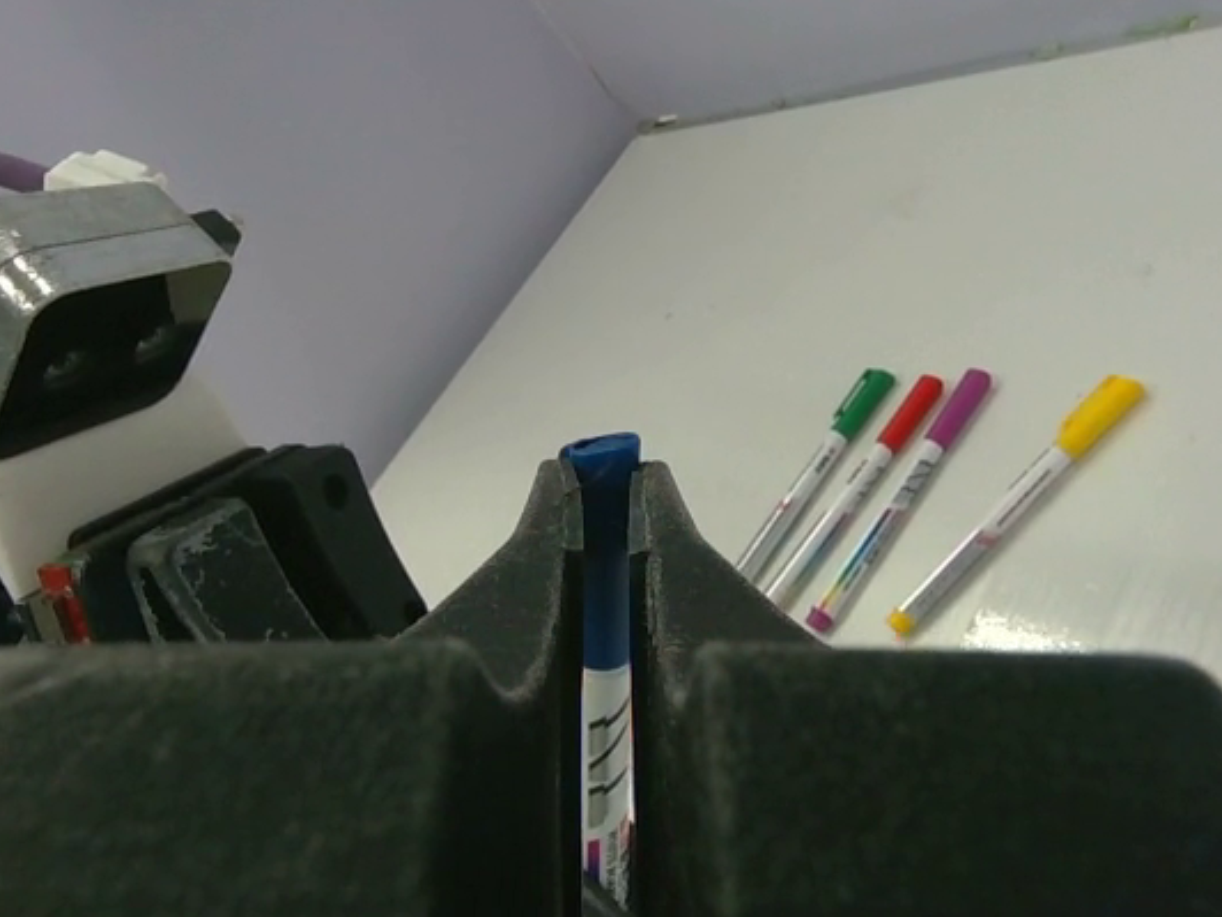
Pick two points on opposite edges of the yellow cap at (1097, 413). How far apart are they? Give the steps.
Actual size ≈ 4.0 cm
Opposite edges: (1062, 449), (1132, 379)
Size in the image = √((1132 − 1062)² + (449 − 379)²) = 99 px
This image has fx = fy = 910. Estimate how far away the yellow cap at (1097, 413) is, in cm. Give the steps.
Distance from the camera = focal length × actual size ÷ size in the image = 910 × 4.0 ÷ 99 = 36.8 cm
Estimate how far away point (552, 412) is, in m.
0.651
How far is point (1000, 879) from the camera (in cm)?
3.0
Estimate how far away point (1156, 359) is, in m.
0.372
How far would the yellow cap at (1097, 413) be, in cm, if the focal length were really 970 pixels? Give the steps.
Distance from the camera = focal length × actual size ÷ size in the image = 970 × 4.0 ÷ 99 = 39.2 cm
